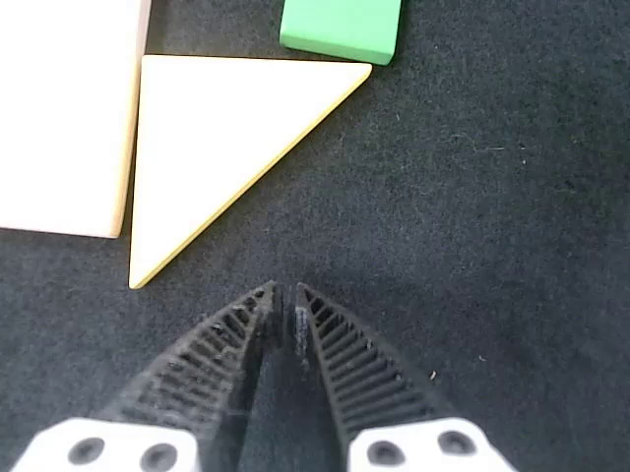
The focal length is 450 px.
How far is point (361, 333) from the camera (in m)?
0.109
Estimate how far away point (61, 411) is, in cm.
12.6
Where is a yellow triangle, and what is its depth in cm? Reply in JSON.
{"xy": [212, 138], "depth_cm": 12.6}
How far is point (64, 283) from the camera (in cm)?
12.9
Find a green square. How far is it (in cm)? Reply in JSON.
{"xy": [340, 24], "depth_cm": 13.4}
